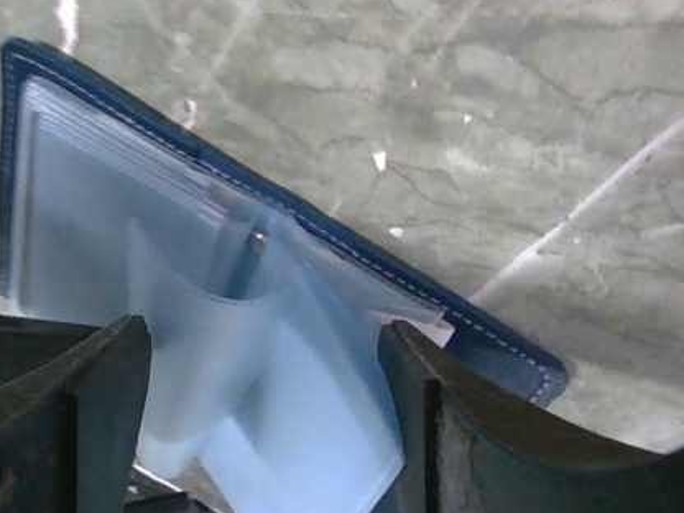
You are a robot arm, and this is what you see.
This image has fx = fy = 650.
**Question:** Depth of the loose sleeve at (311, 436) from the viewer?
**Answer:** 6.3 inches

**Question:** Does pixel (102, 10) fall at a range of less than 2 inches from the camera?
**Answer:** no

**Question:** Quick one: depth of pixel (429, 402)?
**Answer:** 4.2 inches

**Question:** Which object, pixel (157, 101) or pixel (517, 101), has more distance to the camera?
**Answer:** pixel (157, 101)

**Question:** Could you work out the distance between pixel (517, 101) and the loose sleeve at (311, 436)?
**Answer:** 3.6 inches

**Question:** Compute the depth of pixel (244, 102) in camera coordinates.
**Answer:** 5.7 inches

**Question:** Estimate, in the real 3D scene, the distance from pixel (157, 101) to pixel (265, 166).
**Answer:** 1.2 inches

